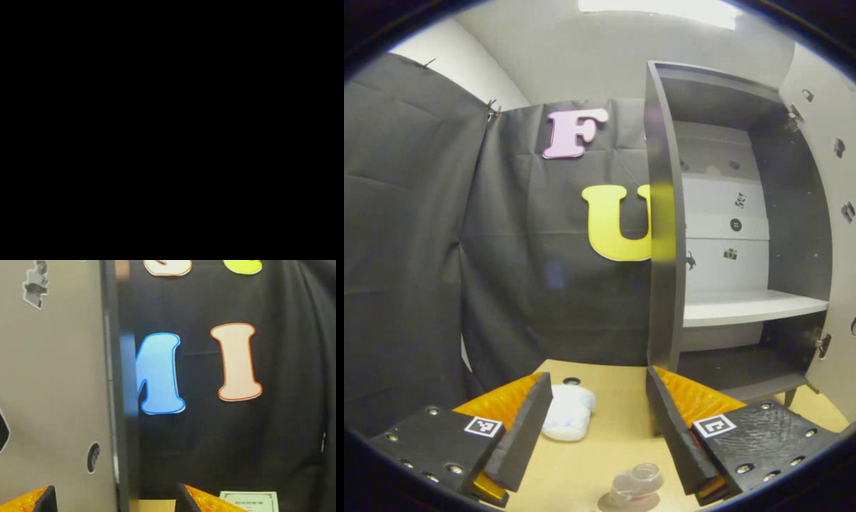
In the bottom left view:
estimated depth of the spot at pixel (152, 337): 81.4 cm
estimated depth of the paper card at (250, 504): 56.8 cm
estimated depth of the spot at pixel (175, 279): 84.1 cm
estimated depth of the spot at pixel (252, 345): 84.4 cm
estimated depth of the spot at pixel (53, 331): 20.8 cm
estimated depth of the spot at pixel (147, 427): 82.0 cm
